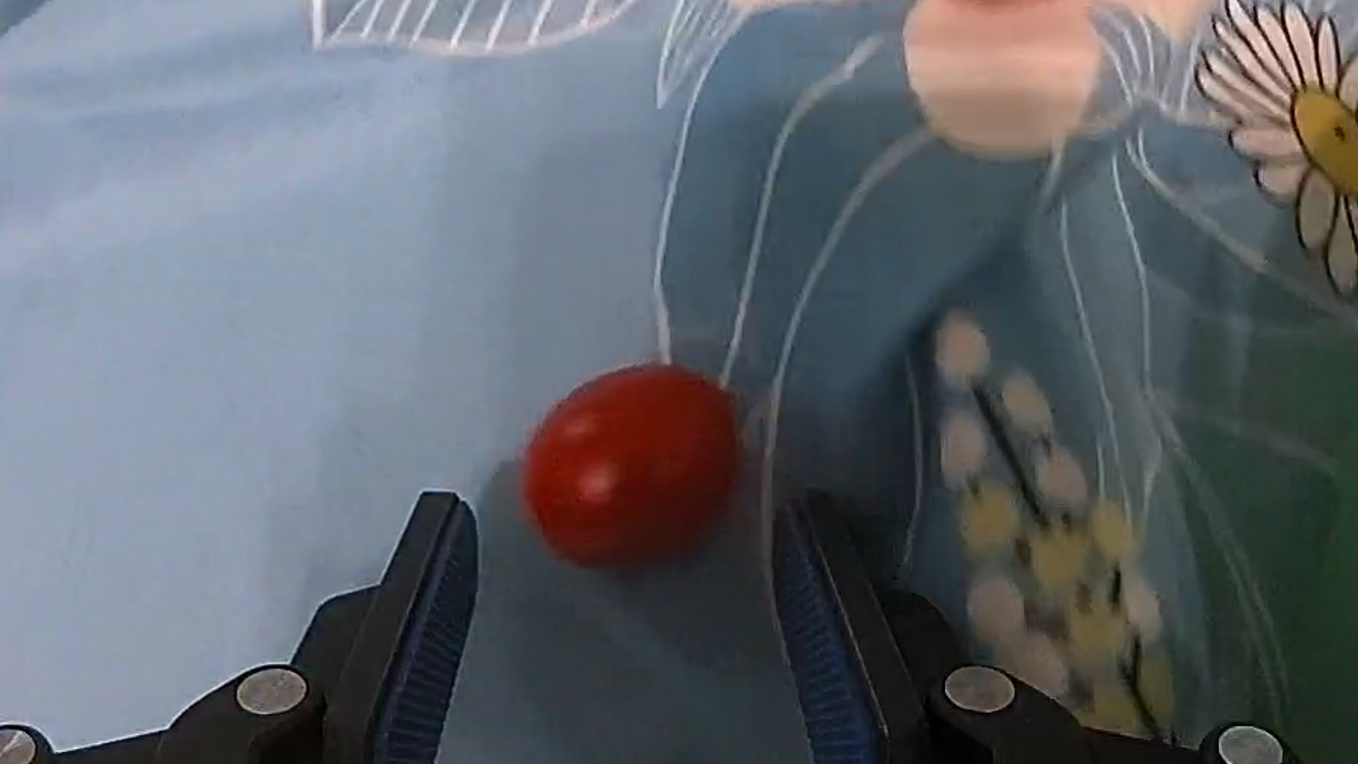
[INFO] the small red oval cherry tomato width estimate: 2.9 centimetres
[INFO] less depth (the light blue floral cloth vs the small red oval cherry tomato): the small red oval cherry tomato
